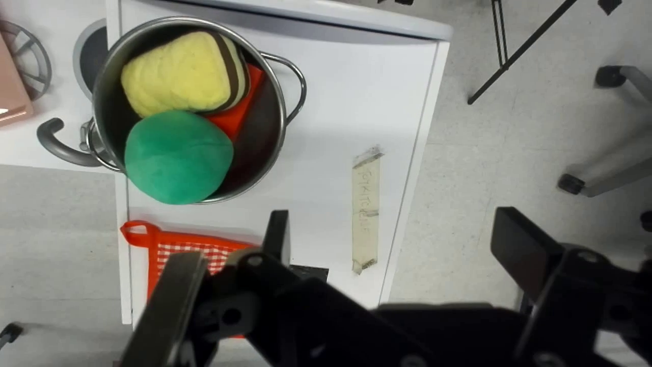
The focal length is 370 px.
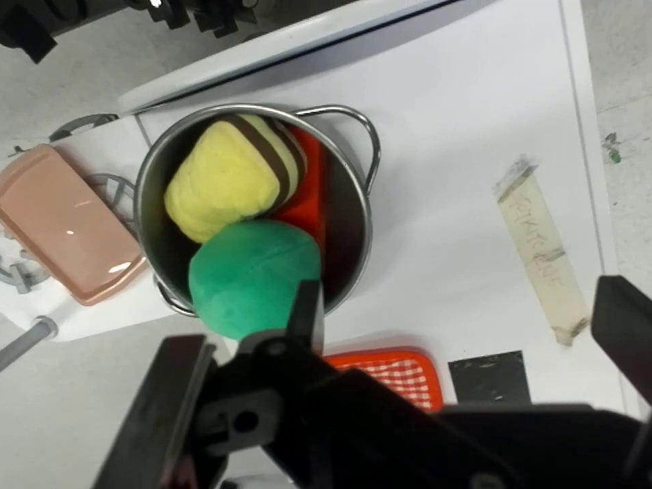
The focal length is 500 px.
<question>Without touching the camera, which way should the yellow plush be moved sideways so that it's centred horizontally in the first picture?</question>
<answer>Right.</answer>
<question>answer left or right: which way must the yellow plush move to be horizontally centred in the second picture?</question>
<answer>Right.</answer>
